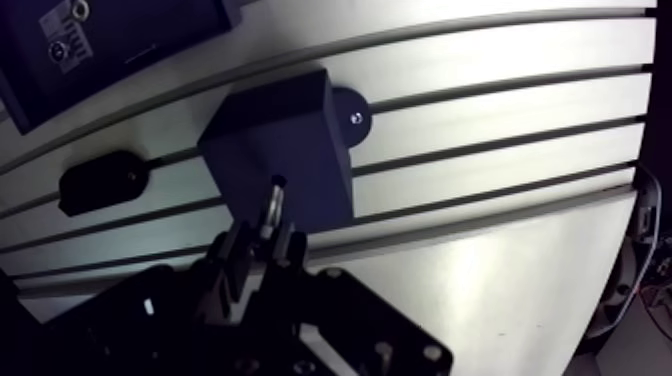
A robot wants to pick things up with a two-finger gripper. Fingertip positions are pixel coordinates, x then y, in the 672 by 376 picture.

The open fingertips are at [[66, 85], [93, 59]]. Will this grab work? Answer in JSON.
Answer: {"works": false, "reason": "misses"}

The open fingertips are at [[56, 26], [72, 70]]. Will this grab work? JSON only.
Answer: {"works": true}

